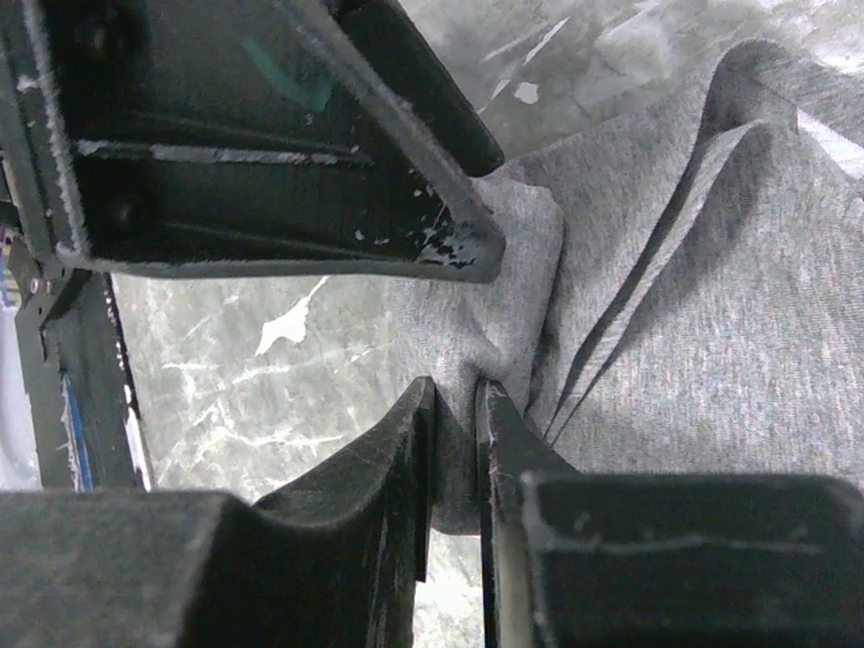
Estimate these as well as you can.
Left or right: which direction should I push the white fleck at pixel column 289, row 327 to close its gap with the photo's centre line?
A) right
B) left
A
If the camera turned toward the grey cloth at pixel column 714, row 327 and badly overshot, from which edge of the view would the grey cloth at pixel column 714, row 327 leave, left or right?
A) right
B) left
B
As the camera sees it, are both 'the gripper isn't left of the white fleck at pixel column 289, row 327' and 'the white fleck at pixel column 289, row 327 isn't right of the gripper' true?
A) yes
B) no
A
